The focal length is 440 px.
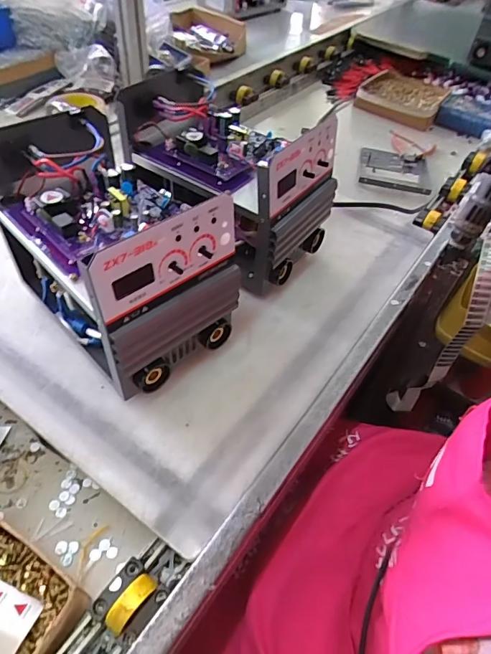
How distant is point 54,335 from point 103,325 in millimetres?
189

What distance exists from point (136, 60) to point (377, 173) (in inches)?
21.40

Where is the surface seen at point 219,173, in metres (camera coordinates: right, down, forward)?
(-0.031, -0.182, 0.517)

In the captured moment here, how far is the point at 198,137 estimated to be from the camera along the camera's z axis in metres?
0.523

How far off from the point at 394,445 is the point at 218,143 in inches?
18.13

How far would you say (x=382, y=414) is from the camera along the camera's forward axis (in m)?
1.153

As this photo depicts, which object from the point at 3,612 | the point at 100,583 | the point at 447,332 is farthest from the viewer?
the point at 447,332

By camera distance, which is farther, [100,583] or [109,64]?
[109,64]

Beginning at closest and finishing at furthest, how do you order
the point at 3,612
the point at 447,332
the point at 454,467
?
the point at 454,467 < the point at 3,612 < the point at 447,332

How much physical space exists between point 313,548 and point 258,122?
1.008 meters

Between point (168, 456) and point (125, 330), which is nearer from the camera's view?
point (125, 330)

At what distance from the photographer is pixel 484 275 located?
643 mm

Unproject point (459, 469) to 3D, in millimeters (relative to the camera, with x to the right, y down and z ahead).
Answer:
(133, 88, 271)

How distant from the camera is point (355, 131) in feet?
3.565

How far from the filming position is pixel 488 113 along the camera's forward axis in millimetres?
1171

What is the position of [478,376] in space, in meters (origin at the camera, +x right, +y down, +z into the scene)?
(0.501, 0.106, 0.942)

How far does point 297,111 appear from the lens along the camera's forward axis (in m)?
1.232

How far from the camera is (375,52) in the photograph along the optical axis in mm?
1418

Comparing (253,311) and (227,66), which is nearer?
(253,311)

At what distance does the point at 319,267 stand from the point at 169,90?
0.316 m

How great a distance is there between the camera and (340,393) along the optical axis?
1.589 feet

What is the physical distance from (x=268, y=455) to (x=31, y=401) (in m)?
0.252

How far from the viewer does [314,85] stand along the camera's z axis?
1271 millimetres
